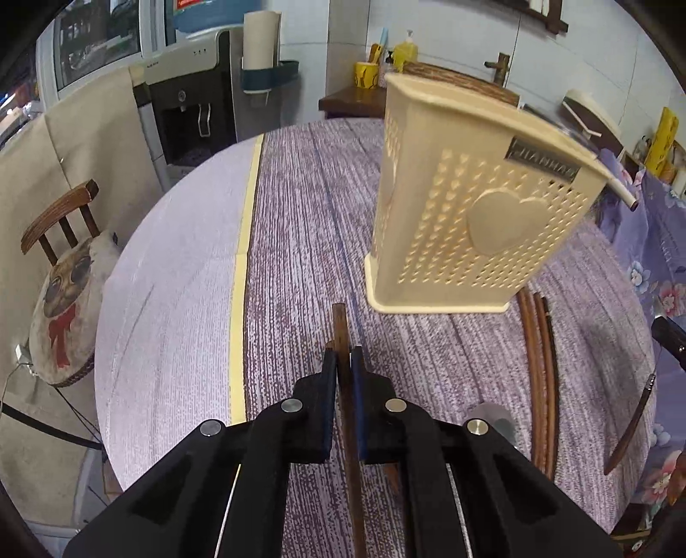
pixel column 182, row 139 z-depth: 61.3 centimeters
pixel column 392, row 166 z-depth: 12.3 centimeters
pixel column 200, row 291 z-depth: 20.0 centimeters
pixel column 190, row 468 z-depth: 4.7 centimeters
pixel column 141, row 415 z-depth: 13.2 centimeters
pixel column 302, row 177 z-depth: 31.2 centimeters
